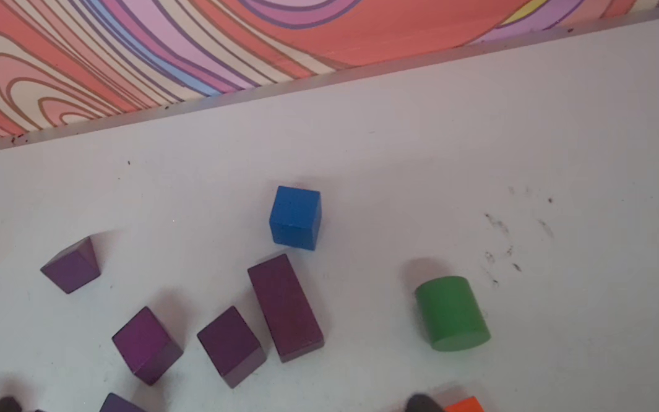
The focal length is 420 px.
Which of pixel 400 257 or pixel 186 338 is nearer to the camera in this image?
pixel 186 338

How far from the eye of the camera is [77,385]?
0.26m

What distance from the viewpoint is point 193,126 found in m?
0.38

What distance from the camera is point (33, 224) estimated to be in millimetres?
328

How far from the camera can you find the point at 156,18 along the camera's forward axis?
35.5 cm

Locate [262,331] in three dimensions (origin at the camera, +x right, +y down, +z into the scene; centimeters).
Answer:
(-4.7, 7.9, 28.2)

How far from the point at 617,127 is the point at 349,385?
262 mm

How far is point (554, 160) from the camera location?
1.153ft

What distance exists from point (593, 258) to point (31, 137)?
51.5 cm

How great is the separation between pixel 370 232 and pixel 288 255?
0.06m

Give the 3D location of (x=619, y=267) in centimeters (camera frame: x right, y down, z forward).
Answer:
(16.3, 3.3, 30.8)

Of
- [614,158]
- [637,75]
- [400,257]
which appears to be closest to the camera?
[400,257]

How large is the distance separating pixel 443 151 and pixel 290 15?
6.89 inches

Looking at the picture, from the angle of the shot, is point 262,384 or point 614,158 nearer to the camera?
point 262,384

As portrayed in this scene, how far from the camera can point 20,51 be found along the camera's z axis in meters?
0.34

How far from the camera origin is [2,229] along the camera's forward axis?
32.5 centimetres

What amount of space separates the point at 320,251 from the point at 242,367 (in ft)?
0.32

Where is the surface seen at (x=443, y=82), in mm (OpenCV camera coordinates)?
(93, -101, 400)

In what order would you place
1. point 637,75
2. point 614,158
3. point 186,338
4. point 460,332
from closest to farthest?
point 460,332 → point 186,338 → point 614,158 → point 637,75

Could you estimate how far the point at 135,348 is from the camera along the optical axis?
244 millimetres

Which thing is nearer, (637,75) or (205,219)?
(205,219)

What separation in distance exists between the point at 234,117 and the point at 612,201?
28.3 cm

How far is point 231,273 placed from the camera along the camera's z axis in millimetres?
304
